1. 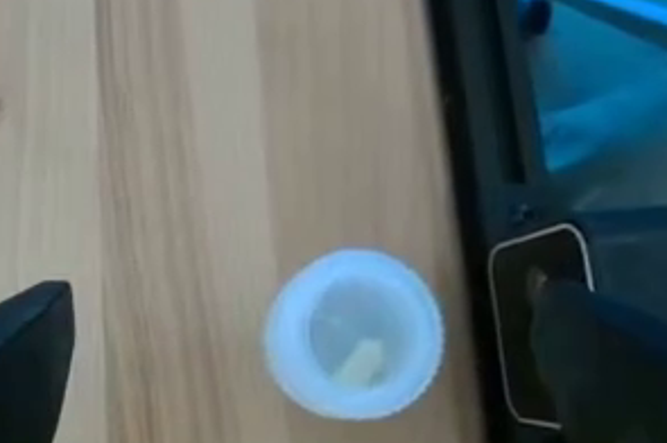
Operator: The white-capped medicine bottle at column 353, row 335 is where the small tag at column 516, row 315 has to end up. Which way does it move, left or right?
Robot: left
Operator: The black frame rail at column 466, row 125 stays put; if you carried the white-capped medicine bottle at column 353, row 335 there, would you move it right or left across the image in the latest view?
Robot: right
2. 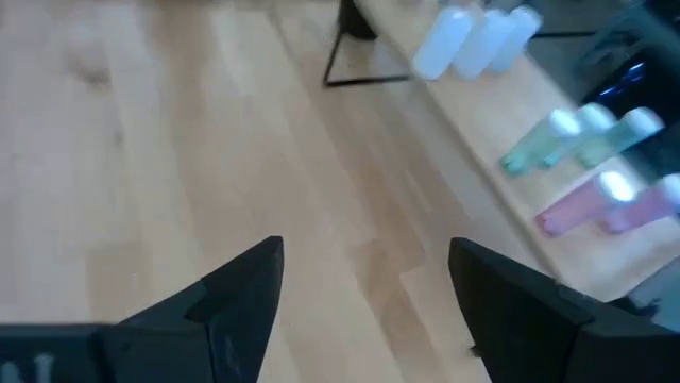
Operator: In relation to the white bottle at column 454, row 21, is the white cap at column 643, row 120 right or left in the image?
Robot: right
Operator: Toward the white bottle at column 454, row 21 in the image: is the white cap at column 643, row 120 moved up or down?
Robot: up
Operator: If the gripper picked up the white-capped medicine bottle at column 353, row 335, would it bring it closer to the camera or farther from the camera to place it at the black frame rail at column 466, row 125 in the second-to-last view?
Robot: farther
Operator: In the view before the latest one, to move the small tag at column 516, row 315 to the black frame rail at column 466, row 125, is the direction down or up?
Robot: up
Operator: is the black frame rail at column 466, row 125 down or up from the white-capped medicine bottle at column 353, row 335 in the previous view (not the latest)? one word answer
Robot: up
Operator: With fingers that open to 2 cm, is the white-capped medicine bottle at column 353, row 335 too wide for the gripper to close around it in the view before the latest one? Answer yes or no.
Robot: Yes.
